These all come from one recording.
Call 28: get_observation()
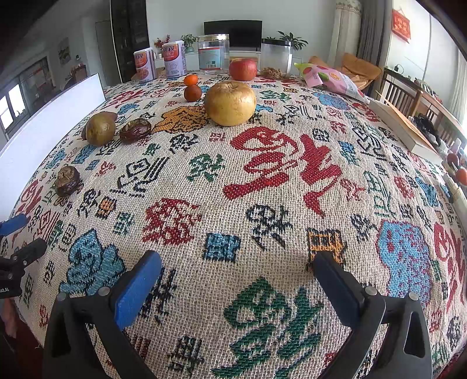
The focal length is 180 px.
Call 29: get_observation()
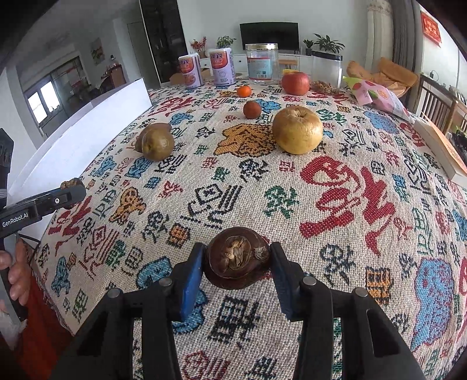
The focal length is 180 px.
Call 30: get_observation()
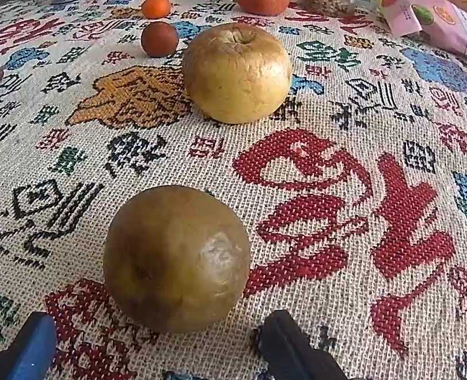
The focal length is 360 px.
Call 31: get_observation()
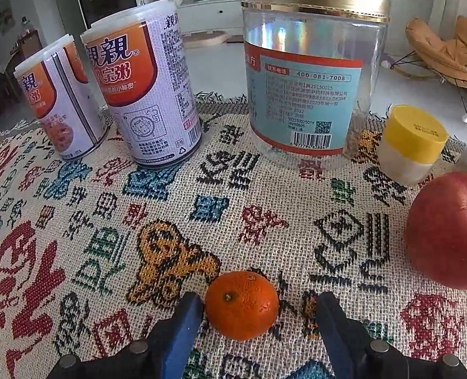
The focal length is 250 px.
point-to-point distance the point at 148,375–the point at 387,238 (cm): 14.6
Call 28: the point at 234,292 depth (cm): 9.9
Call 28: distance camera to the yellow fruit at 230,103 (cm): 18.0
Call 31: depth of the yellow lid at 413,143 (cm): 13.5
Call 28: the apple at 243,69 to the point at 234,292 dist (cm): 43.0
